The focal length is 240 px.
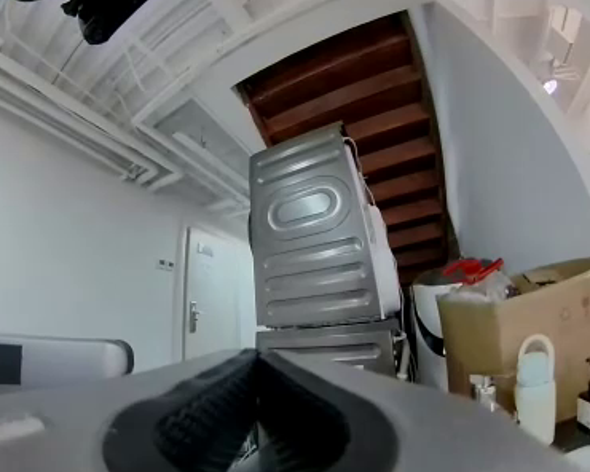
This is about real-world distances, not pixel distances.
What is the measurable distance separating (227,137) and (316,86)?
0.954 metres

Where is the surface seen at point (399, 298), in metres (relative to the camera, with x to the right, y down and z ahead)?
(0.377, 0.224, 0.838)

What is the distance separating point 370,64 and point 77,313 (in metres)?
2.797

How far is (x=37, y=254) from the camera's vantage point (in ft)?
3.728

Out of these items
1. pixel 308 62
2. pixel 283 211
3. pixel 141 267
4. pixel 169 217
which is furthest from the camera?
pixel 169 217

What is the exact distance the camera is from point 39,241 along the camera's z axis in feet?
3.801

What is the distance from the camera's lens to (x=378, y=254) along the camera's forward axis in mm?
872

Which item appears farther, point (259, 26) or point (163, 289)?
point (163, 289)

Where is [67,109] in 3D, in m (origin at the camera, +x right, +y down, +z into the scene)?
(-1.528, -0.889, 1.093)

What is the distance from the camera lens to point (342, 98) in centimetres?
160.0

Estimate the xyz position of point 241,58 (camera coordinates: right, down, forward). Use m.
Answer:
(-0.298, -1.105, 1.259)

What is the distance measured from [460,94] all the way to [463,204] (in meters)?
0.950

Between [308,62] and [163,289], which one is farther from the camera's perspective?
[163,289]

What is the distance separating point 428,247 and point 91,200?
3.297m

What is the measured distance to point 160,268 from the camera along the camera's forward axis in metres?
2.151

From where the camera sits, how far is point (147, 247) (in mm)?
2060

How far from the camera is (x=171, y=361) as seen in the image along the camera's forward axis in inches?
78.33

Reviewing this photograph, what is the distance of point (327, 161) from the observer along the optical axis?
100.7cm

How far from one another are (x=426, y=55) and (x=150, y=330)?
3.140 m

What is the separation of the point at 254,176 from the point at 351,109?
3.345 feet

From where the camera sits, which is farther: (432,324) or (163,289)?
(163,289)

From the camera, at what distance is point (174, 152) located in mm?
1809

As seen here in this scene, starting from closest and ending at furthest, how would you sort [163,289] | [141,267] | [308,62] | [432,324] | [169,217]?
1. [432,324]
2. [308,62]
3. [141,267]
4. [163,289]
5. [169,217]
